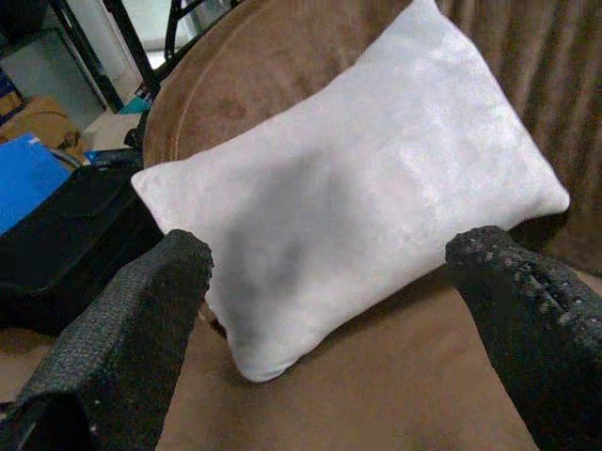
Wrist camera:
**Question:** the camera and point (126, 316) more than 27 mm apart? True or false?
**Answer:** True.

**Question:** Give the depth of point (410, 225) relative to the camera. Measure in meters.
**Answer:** 0.345 m.

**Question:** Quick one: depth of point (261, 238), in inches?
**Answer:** 14.4 in.

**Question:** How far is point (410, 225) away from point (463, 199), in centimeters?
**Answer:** 5.8 cm.

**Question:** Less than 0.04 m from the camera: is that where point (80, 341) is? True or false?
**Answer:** False.

